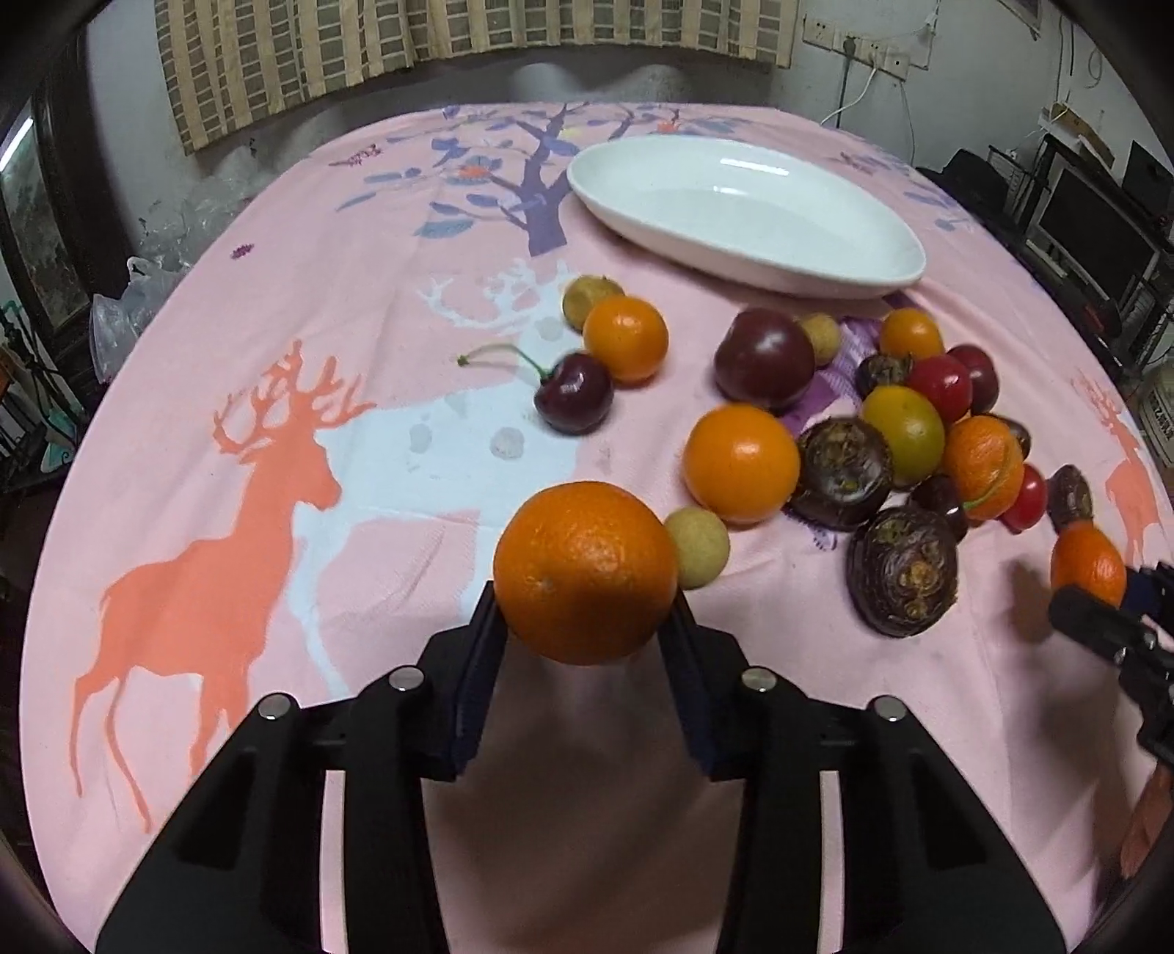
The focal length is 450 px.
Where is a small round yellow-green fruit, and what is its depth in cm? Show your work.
Pixel: (698, 534)
Endpoints: (691, 507), (710, 583)
Apparent span = √((710 − 691)² + (583 − 507)²) = 78 px
Actual span ≈ 2.4 cm
Depth = focal length × actual span ÷ apparent span = 450 × 2.4 ÷ 78 = 13.8 cm
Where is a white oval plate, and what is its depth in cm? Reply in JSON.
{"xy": [756, 216], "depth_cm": 27.0}
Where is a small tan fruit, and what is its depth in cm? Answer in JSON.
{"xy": [825, 336], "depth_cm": 17.7}
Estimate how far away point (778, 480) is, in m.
0.132
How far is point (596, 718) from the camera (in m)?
0.116
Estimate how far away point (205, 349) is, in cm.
20.6
